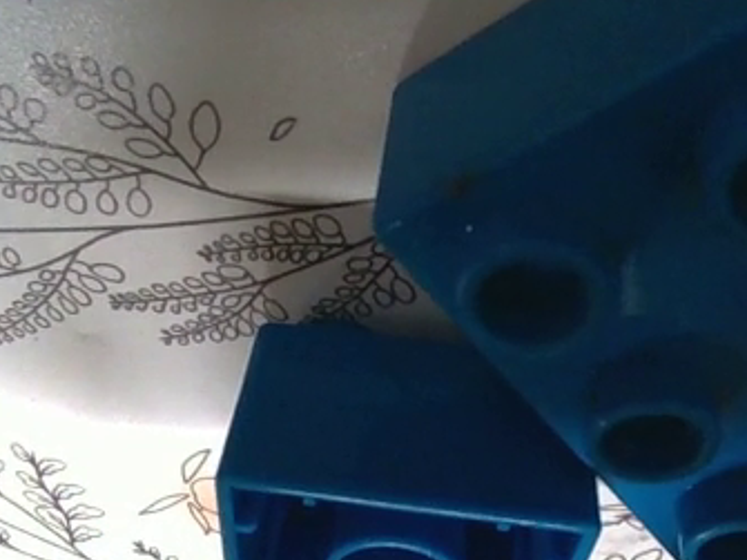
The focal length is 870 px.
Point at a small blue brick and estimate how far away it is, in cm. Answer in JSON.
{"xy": [398, 518], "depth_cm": 7.9}
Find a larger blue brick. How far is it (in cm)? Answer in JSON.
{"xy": [699, 329], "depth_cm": 5.7}
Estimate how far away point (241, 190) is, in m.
0.080
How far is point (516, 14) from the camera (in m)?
0.064
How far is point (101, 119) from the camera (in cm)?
7.6
